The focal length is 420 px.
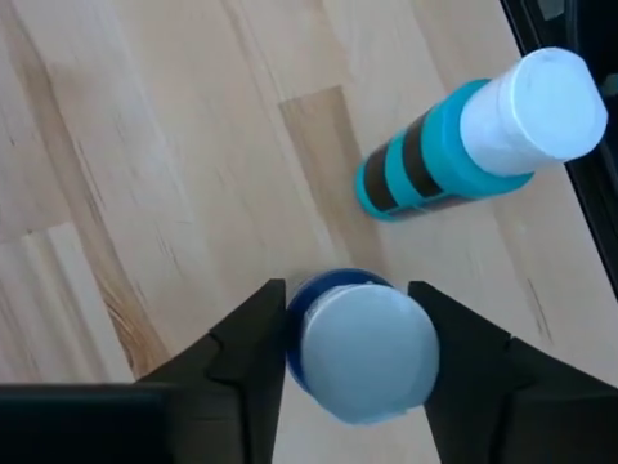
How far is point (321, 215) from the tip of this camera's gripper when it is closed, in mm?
82

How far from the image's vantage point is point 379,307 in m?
0.082

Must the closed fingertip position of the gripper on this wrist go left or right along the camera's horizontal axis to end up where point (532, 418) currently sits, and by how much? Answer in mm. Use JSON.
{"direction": "right", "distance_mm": 19}

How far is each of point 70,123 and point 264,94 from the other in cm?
8.0

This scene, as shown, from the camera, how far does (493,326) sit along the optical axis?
0.078 m

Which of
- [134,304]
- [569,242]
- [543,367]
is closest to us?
[543,367]

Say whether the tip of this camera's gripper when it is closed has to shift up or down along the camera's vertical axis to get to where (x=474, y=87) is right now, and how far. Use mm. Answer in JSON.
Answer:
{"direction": "up", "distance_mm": 60}

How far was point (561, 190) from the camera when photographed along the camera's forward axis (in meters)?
0.219

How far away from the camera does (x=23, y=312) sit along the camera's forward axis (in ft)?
0.511

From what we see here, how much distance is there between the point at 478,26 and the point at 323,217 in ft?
0.433

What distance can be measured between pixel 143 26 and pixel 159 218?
0.081m

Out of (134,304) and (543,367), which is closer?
(543,367)

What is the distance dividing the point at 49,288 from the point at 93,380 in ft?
0.129

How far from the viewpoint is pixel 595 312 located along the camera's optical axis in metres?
0.218

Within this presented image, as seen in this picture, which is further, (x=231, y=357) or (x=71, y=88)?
(x=71, y=88)

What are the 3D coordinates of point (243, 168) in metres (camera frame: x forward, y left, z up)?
(0.180, 0.028, 0.027)

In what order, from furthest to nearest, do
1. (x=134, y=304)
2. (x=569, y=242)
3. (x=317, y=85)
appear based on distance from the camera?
(x=569, y=242), (x=317, y=85), (x=134, y=304)

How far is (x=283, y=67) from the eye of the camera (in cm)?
18.8

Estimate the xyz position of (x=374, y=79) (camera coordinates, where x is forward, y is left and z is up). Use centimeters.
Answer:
(19.8, -3.1, 7.3)

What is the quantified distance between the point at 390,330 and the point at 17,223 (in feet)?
0.493

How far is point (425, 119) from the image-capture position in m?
0.129

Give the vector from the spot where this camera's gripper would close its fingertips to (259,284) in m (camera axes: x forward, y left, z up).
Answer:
(0.068, 0.032, -0.002)

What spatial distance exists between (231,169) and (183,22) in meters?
0.067

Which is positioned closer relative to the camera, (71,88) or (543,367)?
(543,367)

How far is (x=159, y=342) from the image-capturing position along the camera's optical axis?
166 mm

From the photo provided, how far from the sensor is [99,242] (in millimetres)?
164

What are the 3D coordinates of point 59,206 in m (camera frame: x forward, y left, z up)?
(0.162, 0.097, 0.010)
